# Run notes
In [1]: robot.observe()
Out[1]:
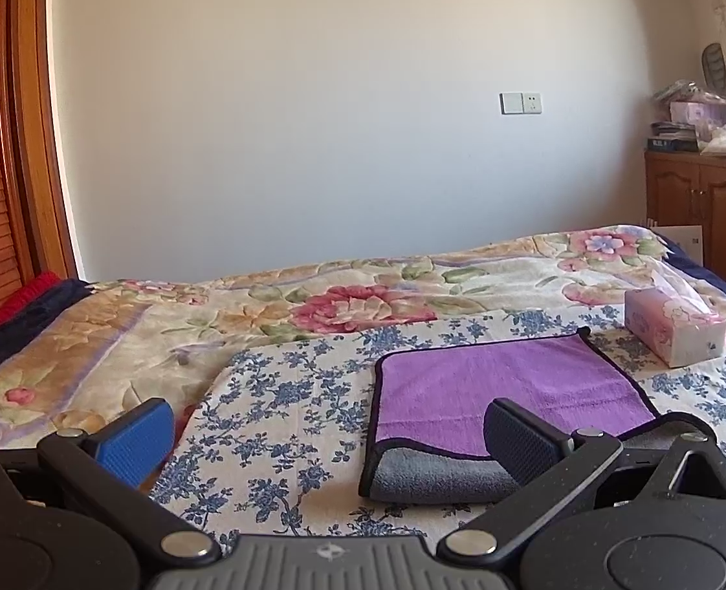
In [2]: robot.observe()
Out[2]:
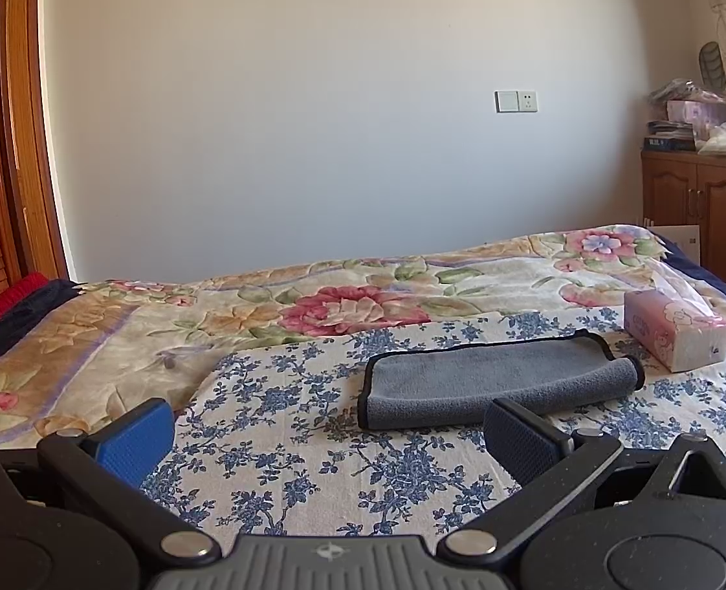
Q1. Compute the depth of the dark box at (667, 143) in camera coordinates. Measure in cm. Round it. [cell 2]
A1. 153 cm

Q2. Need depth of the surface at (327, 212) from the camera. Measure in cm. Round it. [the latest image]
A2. 177 cm

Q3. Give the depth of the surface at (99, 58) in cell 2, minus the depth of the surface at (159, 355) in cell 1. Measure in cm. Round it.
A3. 82 cm

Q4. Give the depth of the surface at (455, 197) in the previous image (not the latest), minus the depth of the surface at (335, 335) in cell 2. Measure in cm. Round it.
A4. 103 cm

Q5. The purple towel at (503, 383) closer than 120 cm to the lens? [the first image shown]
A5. yep

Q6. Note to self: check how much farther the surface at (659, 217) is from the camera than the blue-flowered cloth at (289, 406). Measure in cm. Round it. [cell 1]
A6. 118 cm

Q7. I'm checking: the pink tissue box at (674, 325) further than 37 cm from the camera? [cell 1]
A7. yep

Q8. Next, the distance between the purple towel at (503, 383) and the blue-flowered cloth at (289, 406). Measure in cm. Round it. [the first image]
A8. 23 cm

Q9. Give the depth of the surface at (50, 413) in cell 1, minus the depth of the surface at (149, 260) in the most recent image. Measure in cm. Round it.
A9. -128 cm

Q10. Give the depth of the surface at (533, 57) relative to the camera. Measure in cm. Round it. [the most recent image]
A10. 161 cm

